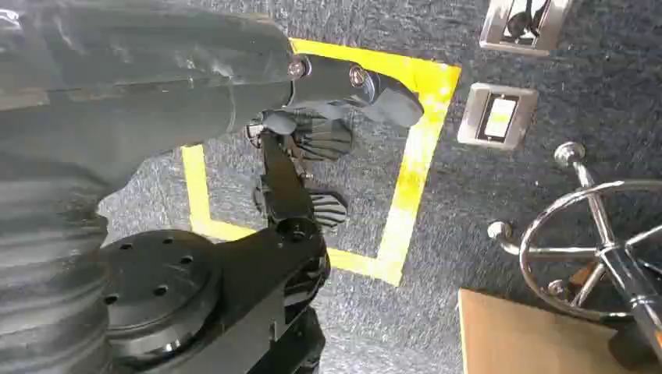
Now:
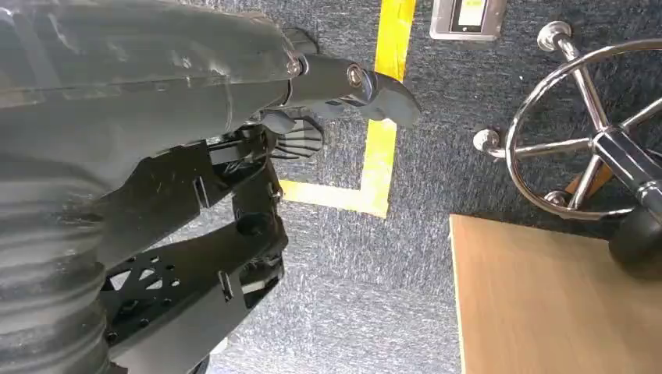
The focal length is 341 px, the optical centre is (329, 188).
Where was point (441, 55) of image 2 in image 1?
[466, 156]
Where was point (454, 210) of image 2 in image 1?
[463, 285]
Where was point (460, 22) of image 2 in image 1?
[486, 132]
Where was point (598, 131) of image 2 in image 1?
[605, 245]
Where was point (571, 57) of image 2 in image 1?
[585, 180]
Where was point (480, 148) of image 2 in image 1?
[493, 236]
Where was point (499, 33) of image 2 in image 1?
[520, 144]
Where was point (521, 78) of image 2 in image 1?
[536, 183]
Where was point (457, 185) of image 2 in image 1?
[469, 264]
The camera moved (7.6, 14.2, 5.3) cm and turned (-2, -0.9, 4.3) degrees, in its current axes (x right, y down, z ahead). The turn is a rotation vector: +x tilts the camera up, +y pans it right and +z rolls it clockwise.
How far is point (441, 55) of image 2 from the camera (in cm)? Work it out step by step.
Match in image 1: (466, 156)
Lens distortion: small
With the camera's turn undone = (466, 156) rotated by (2, 0.9, -4.3) degrees = (470, 133)
Disparity in y = 133 − 55 = 78 px
Pixels from centre = 133 − 188 = -55 px
Depth = (focal length × move down − pixels from centre × move ahead) ÷ disparity = (341 × 14.2 − (-55) × 5.3) ÷ 78 = (4842.2 − (-291.5)) ÷ 78 = 5133.7 ÷ 78 = 65.8 cm
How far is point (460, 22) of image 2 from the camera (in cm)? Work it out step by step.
Match in image 1: (486, 132)
Lens distortion: small
With the camera's turn undone = (486, 132) rotated by (2, 0.9, -4.3) degrees = (488, 107)
Disparity in y = 107 − 22 = 85 px
Pixels from centre = 107 − 188 = -81 px
Depth = (focal length × move down − pixels from centre × move ahead) ÷ disparity = (341 × 14.2 − (-81) × 5.3) ÷ 85 = (4842.2 − (-429.3)) ÷ 85 = 5271.5 ÷ 85 = 62.0 cm
